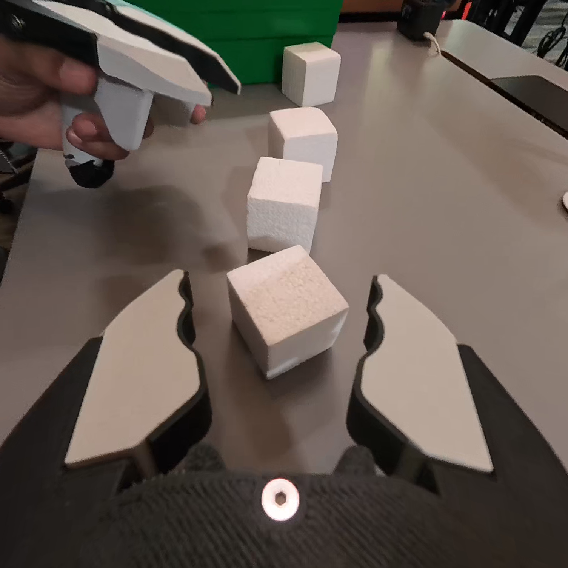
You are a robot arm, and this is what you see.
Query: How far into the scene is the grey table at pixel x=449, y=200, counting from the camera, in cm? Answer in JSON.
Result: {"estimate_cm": 28.9}
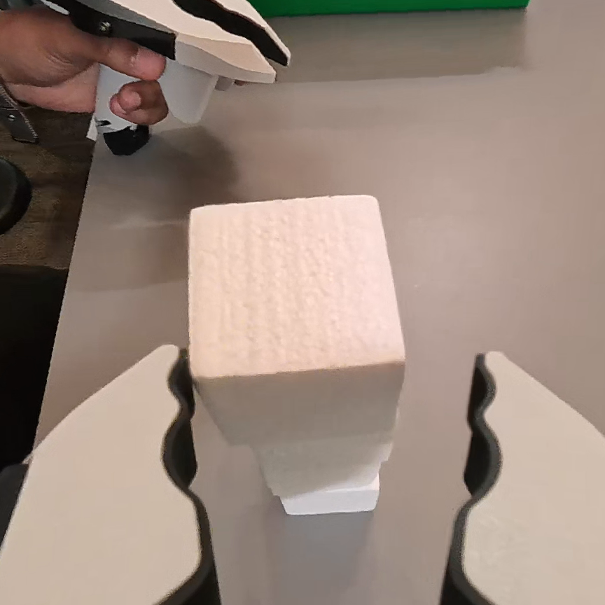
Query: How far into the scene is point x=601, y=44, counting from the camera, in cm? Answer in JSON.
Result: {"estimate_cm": 48.6}
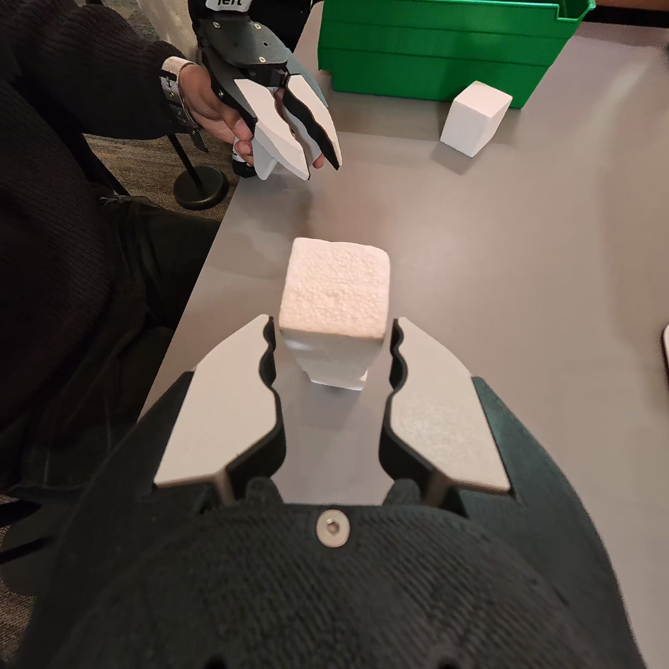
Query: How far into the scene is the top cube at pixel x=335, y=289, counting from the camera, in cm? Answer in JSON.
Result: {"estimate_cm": 12.7}
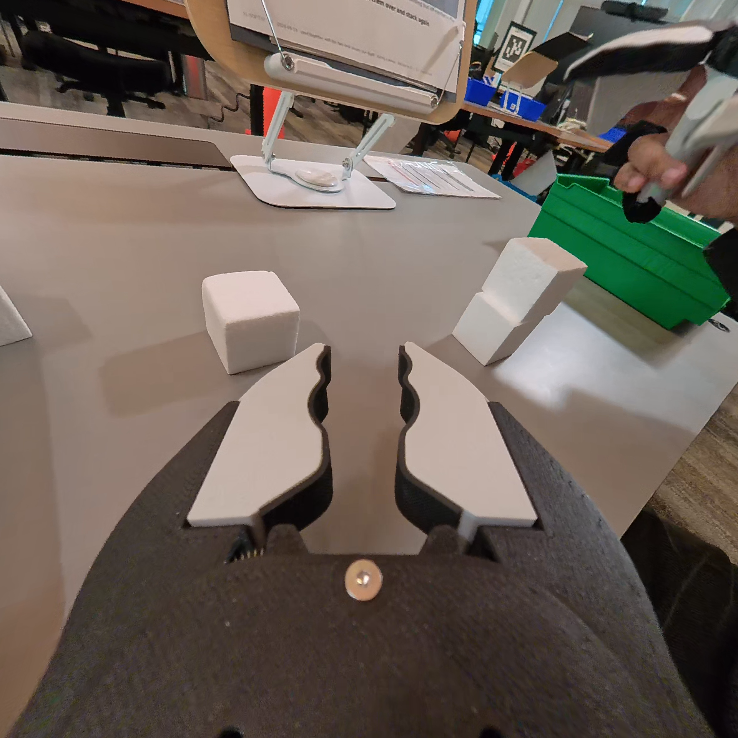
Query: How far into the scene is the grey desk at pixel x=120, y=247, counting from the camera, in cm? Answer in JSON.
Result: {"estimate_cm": 27.4}
